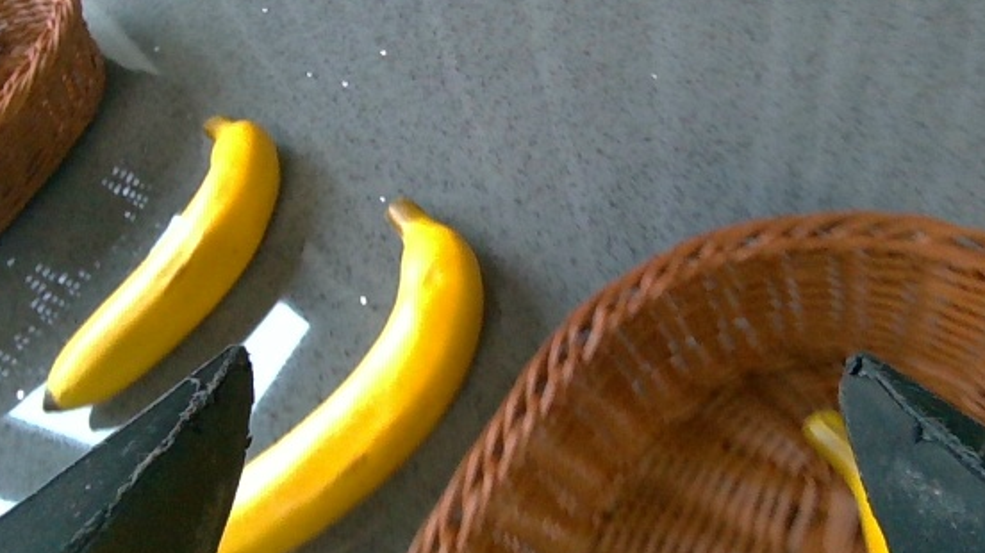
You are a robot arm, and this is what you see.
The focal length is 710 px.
[request] How far does the apple basket at (6, 116) sit to either side of the jaws? I need it in m. Round it.
[reply] 0.29 m left
[request] Would the apple basket at (6, 116) remain out ahead of the end effector after it moves 0.1 m forward? (yes/no)
[reply] yes
